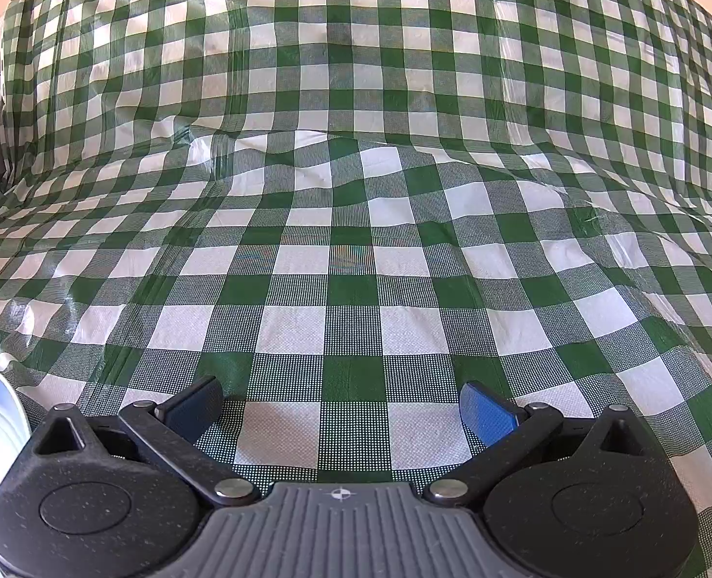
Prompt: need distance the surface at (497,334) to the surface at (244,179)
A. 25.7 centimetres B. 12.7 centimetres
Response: A. 25.7 centimetres

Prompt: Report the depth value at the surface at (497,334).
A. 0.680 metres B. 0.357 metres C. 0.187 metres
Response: C. 0.187 metres

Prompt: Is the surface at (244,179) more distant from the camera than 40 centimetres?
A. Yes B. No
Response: B. No

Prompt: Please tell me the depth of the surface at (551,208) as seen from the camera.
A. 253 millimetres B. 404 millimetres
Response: A. 253 millimetres

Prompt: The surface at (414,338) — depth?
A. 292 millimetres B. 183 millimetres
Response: B. 183 millimetres

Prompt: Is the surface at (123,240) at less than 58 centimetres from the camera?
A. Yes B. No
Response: A. Yes

